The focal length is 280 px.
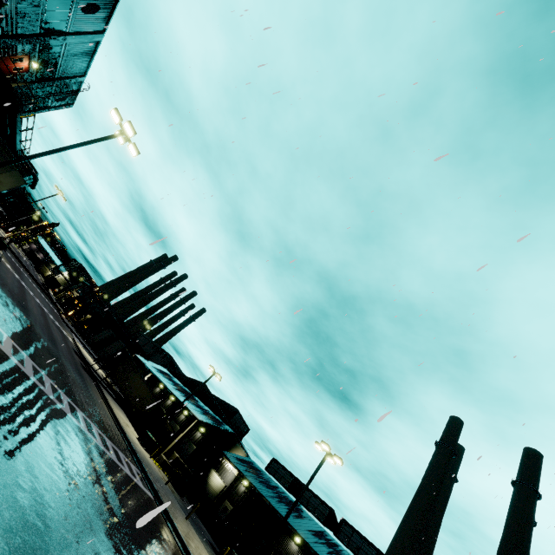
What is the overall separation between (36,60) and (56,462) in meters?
28.5

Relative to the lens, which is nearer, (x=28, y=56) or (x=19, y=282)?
(x=28, y=56)

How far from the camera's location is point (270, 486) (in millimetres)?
32781

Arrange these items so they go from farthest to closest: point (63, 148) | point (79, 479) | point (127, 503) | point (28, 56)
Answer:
1. point (28, 56)
2. point (63, 148)
3. point (127, 503)
4. point (79, 479)

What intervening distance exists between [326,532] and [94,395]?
27.2 meters

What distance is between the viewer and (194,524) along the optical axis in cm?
2356

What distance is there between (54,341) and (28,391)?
1892 centimetres

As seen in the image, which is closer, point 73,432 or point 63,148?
point 73,432

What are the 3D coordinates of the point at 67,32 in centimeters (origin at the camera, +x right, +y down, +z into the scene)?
(-1478, -1721, 1950)

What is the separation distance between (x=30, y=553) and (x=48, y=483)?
2.86 metres

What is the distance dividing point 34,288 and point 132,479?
1869 inches

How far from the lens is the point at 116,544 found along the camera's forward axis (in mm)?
8656

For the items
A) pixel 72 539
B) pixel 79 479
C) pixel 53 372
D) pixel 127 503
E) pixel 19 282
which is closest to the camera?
pixel 72 539

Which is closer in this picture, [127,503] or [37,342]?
[127,503]

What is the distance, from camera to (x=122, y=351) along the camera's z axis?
33406 mm

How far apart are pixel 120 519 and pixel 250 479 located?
24.6 metres

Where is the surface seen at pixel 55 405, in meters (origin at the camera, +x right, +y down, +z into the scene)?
(-10.38, 5.99, 13.00)

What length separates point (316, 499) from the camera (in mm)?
34906

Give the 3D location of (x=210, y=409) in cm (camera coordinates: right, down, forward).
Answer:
(-990, 1948, 4088)

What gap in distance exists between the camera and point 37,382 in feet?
42.4

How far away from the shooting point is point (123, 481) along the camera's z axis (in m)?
14.1

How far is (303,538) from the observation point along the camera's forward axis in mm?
24625

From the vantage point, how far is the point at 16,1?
603 inches
